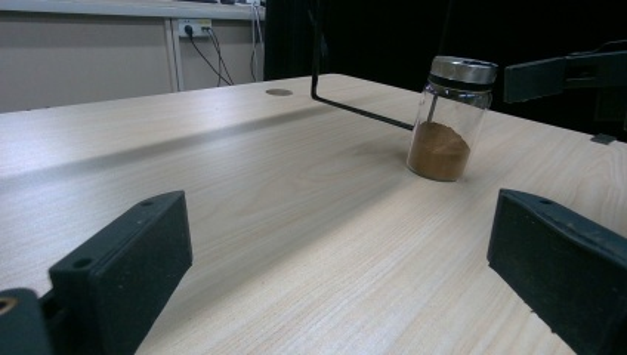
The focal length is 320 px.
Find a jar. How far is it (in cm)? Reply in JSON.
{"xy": [456, 99], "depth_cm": 27.4}
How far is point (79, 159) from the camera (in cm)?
29.2
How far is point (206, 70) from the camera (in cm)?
171.5
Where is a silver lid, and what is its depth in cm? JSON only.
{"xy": [460, 70], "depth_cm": 26.1}
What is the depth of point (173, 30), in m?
1.522
